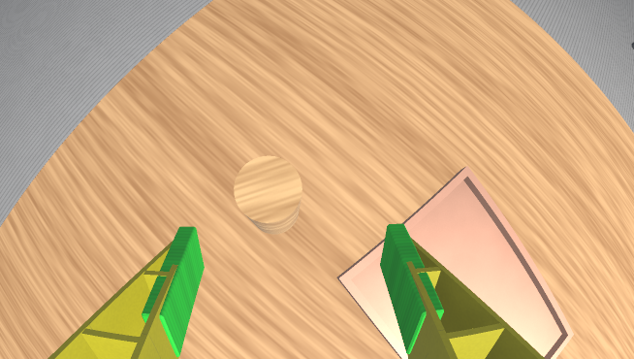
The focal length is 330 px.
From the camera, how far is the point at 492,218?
250mm

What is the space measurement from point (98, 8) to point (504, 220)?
161.7 cm

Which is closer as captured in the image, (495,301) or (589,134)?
(495,301)

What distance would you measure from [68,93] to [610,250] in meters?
1.533

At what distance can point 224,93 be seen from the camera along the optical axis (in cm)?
26.2

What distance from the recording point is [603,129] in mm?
293

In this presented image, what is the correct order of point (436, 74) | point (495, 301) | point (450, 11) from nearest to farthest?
point (495, 301), point (436, 74), point (450, 11)

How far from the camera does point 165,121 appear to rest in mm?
253

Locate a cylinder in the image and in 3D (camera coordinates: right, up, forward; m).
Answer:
[269,193], at (-0.025, -0.007, 0.171)

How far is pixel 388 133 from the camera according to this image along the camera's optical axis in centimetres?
26.5

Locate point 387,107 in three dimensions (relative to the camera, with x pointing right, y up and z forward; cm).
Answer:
(5.9, 6.0, 27.0)

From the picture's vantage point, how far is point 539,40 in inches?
12.30

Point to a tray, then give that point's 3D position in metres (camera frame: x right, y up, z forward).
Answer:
(477, 262), at (0.129, -0.065, 0.242)

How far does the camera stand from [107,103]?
0.831 ft

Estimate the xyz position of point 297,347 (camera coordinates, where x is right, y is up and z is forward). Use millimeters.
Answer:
(-13, -121, 220)

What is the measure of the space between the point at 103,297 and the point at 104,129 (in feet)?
0.468

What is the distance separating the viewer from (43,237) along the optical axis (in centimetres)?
22.0

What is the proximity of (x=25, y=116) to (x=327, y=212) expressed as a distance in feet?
4.651
